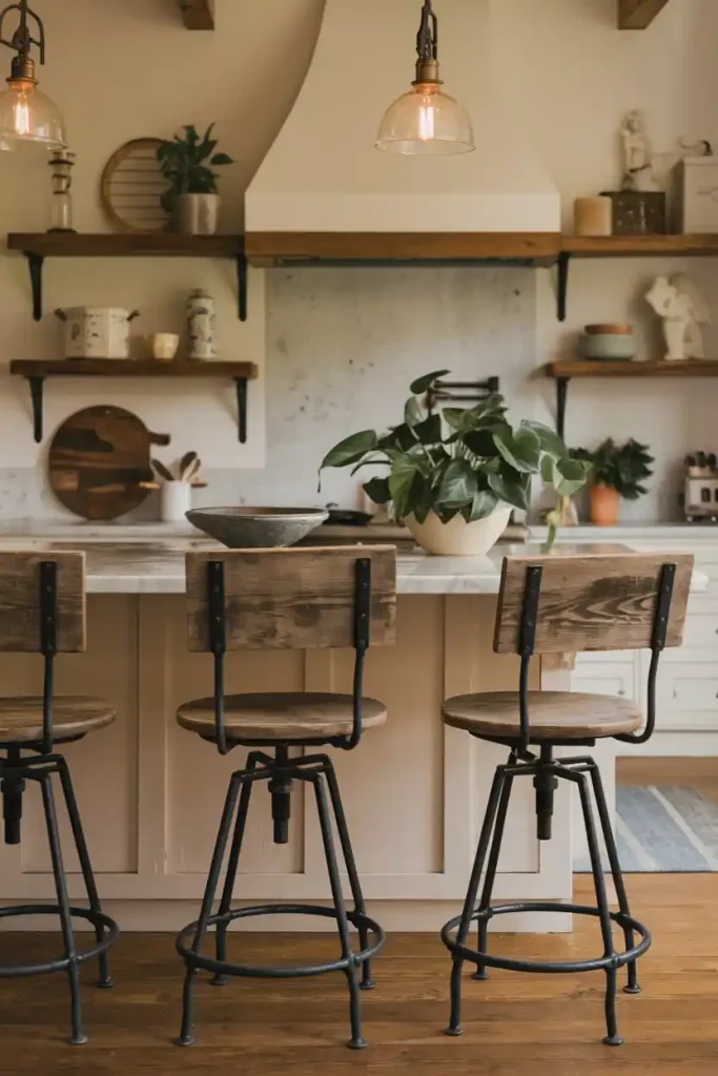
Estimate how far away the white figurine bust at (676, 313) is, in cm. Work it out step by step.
Edge pixels: (667, 276), (694, 359)
Real size ~ 34.6 cm
Size in the image = sqrt((694 - 667)**2 + (359 - 276)**2) = 87 px
Focal length ~ 1360 px
Depth = focal length * real size / size in the image = 1360 * 34.6 / 87 = 540.9 cm
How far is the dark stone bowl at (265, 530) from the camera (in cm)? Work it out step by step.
Edge pixels: (186, 519), (327, 519)
Real size ~ 30.8 cm
Size in the image = 327 - 186 = 141 px
Depth = focal length * real size / size in the image = 1360 * 30.8 / 141 = 297.1 cm
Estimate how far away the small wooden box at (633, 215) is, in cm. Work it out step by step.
Edge pixels: (600, 195), (665, 195)
Real size ~ 25.7 cm
Size in the image = 665 - 600 = 65 px
Depth = focal length * real size / size in the image = 1360 * 25.7 / 65 = 537.7 cm
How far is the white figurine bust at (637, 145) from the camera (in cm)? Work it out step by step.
Edge pixels: (634, 110), (637, 190)
Real size ~ 32.1 cm
Size in the image = sqrt((637 - 634)**2 + (190 - 110)**2) = 80 px
Depth = focal length * real size / size in the image = 1360 * 32.1 / 80 = 545.7 cm
